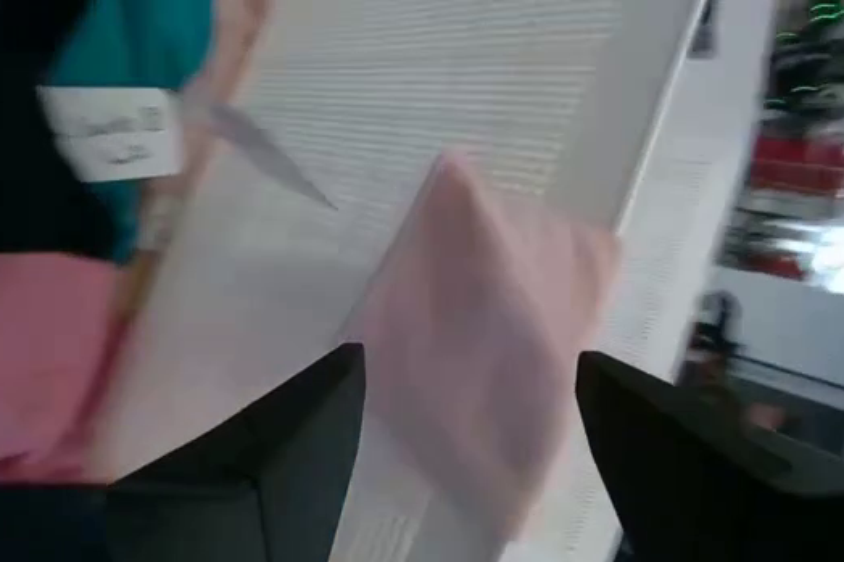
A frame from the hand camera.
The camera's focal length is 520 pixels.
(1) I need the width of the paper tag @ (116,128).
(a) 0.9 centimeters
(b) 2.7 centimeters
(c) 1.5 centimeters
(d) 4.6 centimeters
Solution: d
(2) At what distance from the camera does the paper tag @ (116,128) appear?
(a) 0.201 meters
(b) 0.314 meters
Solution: a
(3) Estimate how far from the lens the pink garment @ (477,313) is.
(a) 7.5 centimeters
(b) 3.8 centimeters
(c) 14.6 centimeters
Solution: c
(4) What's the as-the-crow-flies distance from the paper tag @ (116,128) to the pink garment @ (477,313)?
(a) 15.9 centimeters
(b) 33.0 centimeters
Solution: a
